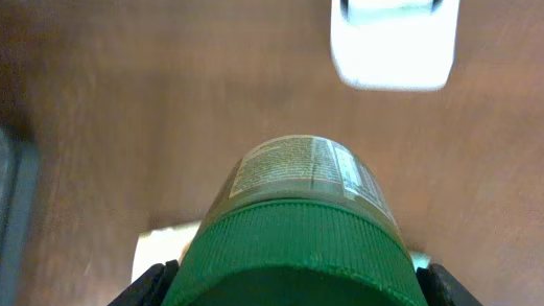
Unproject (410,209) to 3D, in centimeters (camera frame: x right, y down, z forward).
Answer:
(11.7, 4.7, 27.7)

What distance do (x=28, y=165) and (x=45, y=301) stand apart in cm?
19.7

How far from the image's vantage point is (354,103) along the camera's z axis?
315 millimetres

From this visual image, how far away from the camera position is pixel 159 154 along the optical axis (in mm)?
423

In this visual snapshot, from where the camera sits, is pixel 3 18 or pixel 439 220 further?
pixel 3 18

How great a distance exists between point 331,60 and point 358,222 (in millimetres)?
276

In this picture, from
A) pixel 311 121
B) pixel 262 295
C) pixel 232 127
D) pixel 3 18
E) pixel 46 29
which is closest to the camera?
pixel 262 295

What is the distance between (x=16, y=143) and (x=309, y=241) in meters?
0.586

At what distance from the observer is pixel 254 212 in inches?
3.27

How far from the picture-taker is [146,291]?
0.077m

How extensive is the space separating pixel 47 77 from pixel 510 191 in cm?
64.6

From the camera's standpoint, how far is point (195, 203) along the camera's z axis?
0.385m

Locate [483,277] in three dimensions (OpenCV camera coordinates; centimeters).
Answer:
(16.1, 9.4, 24.5)

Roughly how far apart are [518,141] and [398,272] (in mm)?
239

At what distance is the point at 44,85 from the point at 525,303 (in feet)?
2.224

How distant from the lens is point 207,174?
0.383 metres

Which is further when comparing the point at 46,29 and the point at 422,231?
the point at 46,29

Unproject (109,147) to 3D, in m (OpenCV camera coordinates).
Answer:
(-0.219, -0.007, 0.469)

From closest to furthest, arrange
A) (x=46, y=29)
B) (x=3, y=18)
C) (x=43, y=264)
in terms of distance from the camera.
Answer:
1. (x=43, y=264)
2. (x=46, y=29)
3. (x=3, y=18)

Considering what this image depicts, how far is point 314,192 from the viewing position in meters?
0.088

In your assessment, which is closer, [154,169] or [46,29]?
[154,169]

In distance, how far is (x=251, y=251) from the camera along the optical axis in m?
0.071

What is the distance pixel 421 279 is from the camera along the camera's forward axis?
86 millimetres
